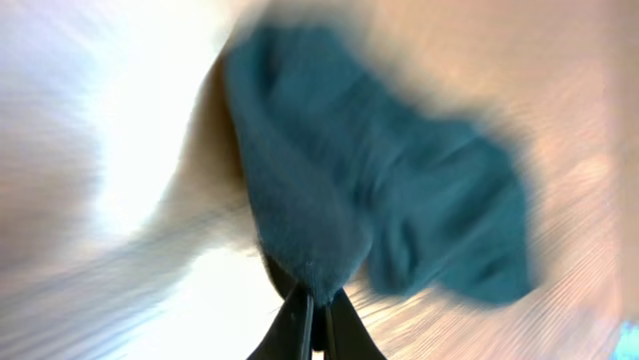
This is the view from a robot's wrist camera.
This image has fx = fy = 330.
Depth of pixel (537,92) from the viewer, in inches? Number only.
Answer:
16.2
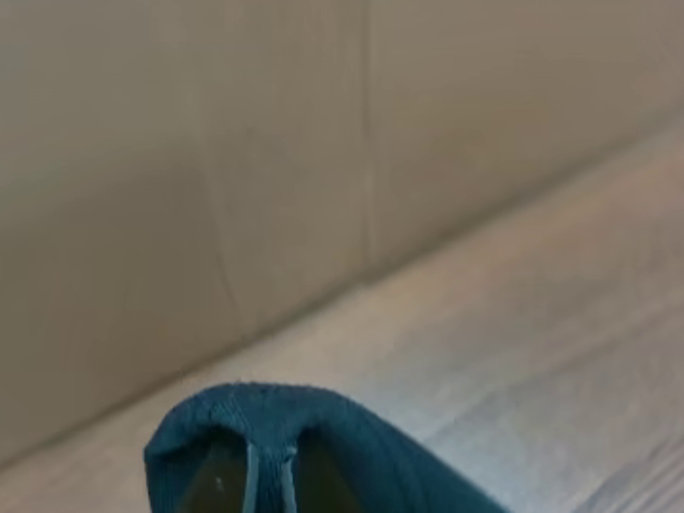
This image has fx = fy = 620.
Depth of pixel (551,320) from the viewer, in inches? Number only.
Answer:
24.3
